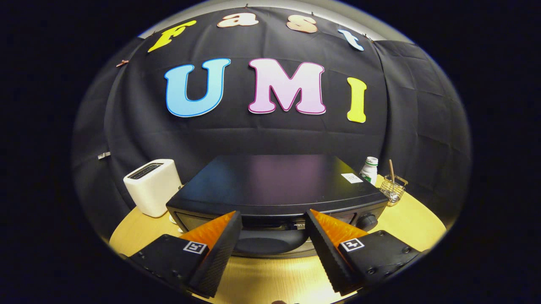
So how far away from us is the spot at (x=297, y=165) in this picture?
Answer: 26.9 cm
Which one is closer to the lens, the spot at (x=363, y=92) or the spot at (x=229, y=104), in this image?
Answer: the spot at (x=229, y=104)
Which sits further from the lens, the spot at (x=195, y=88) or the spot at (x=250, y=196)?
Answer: the spot at (x=195, y=88)
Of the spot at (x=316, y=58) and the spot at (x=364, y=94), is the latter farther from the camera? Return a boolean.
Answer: true
